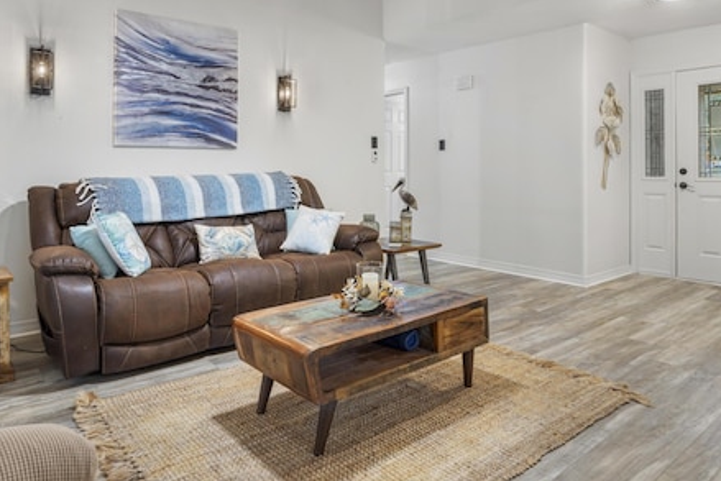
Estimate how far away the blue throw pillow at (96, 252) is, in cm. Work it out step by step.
Edge pixels: (77, 225), (108, 278)
Real size ≈ 35.7 cm
Size in the image = √((108 - 77)² + (278 - 225)²) = 61 px
Focal length ≈ 520 px
Depth = focal length · real size / size in the image = 520 · 35.7 / 61 = 304.3 cm
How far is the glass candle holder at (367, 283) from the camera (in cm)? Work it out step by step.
Edge pixels: (369, 261), (369, 299)
Real size ≈ 17.3 cm
Size in the image = 299 - 261 = 38 px
Depth = focal length · real size / size in the image = 520 · 17.3 / 38 = 236.7 cm
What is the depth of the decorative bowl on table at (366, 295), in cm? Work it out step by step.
Edge pixels: (339, 294), (401, 301)
Real size ≈ 28.1 cm
Size in the image = √((401 - 339)² + (301 - 294)²) = 62 px
Depth = focal length · real size / size in the image = 520 · 28.1 / 62 = 235.7 cm
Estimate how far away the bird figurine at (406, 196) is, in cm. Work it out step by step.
Edge pixels: (399, 177), (416, 210)
Real size ≈ 32.3 cm
Size in the image = √((416 - 399)² + (210 - 177)²) = 37 px
Depth = focal length · real size / size in the image = 520 · 32.3 / 37 = 453.9 cm
